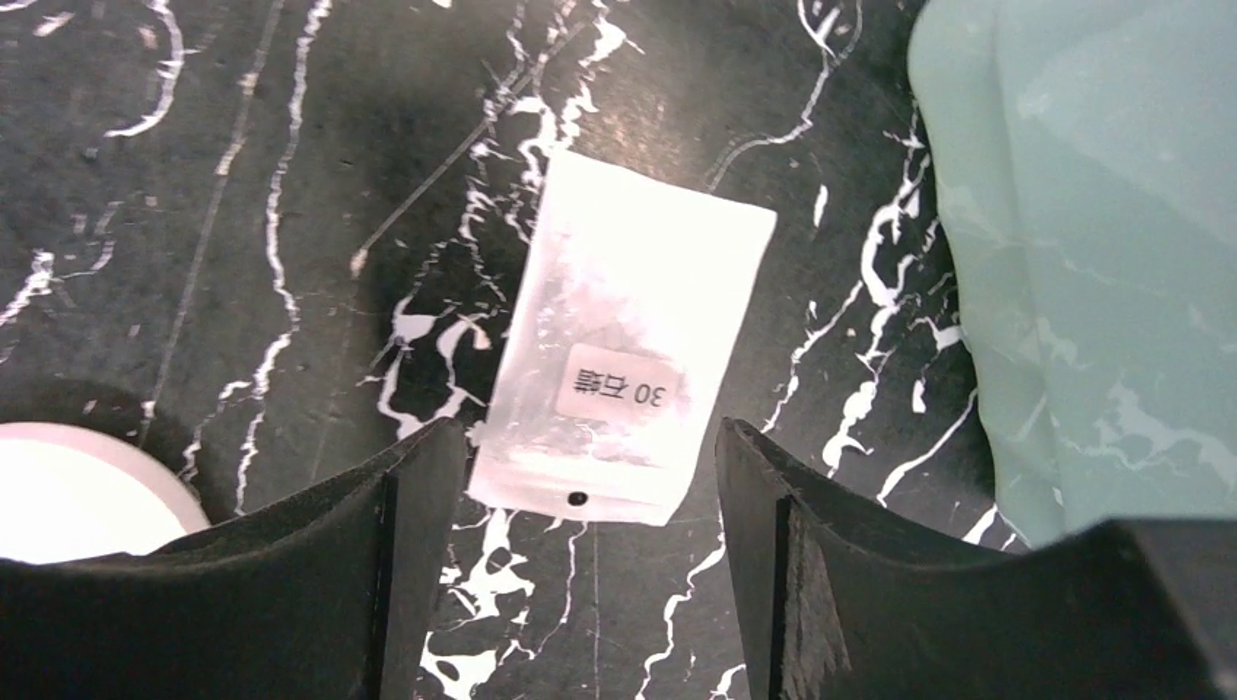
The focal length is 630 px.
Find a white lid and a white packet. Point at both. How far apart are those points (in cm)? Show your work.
White lid: pixel (97, 502), depth ≈ 14.6 cm
White packet: pixel (646, 251), depth ≈ 15.9 cm
Offset across the image ≈ 14.3 cm
Depth offset = 15.9 - 14.6 = 1.3 cm
Straight-line distance = √(offset across the image² + depth offset²) = √(14.3² + 1.3²) = 14.4 cm
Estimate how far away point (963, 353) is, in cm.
18.7
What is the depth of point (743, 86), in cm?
15.0
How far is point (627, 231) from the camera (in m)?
0.156
